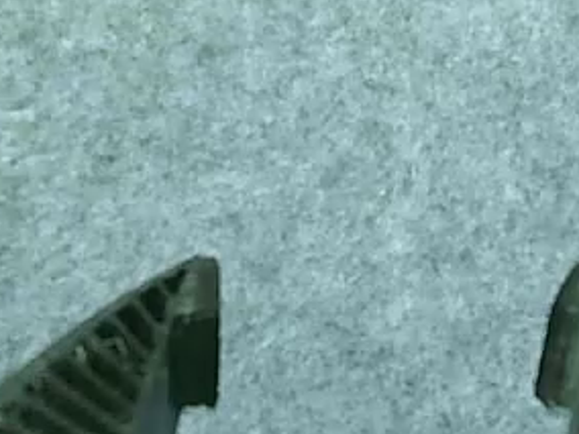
Prompt: How far away from the viewer does point (141, 113) sit? Reply in plain English.
Response: The distance from the camera to point (141, 113) is 5.8 in.

Prompt: Quick one: depth of point (343, 414)? Reply in plain English.
Response: The photo places point (343, 414) at a depth of 5.8 in.

Prompt: What's the z-distance of point (496, 25) from the camera? Reply in plain English.
Response: The range from the camera to point (496, 25) is 6.3 in.

Prompt: Measure how far point (243, 329) and point (282, 359) are from each other. Reply in plain English.
Response: Measured point to point, point (243, 329) and point (282, 359) are 0.3 in apart.

Prompt: Is point (243, 329) out past 3.4 in from the camera? Yes or no?
Response: yes

